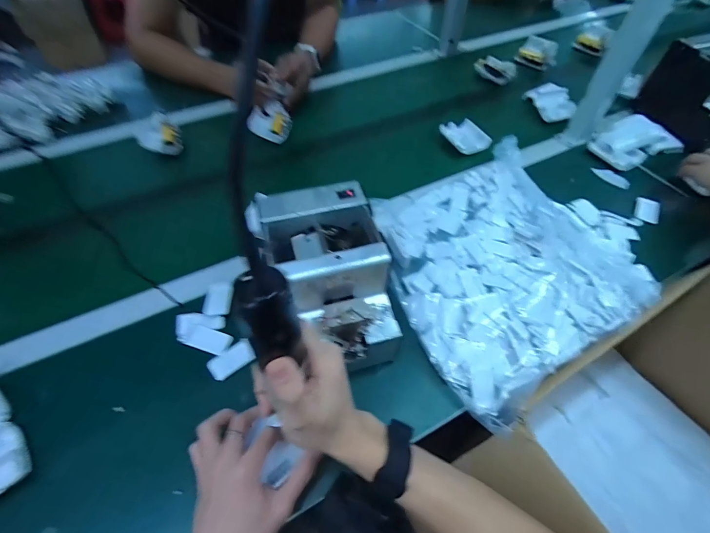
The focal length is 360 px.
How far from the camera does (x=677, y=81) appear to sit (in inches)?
27.25

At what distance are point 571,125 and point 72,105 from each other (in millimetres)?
1078

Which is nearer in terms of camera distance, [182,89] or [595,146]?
[595,146]

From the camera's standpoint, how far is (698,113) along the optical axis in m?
0.679

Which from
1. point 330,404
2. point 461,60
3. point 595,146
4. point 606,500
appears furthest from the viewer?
point 461,60

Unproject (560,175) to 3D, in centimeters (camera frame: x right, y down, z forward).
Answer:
(38.5, -17.1, 67.3)

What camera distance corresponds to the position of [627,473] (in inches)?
21.97

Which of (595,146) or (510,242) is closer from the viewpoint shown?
(510,242)

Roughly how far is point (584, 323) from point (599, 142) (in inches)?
17.26

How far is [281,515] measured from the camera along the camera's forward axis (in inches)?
12.90

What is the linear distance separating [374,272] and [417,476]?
18.8 centimetres

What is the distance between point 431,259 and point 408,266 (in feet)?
0.125

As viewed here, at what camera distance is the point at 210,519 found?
31.7 cm

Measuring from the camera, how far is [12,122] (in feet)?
2.411

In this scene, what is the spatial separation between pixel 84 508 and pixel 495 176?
0.726m

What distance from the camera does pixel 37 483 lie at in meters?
0.368

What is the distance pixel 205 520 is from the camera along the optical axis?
1.048 feet

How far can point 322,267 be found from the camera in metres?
0.355

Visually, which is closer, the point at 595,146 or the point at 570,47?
the point at 595,146

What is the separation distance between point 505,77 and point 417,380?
0.799 m

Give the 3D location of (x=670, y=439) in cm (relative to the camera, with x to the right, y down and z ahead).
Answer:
(50.9, 27.9, 57.8)

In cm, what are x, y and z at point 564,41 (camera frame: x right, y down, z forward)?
(59.2, -63.5, 101.1)

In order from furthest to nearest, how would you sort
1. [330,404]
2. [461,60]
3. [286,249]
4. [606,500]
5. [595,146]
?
1. [461,60]
2. [595,146]
3. [606,500]
4. [286,249]
5. [330,404]
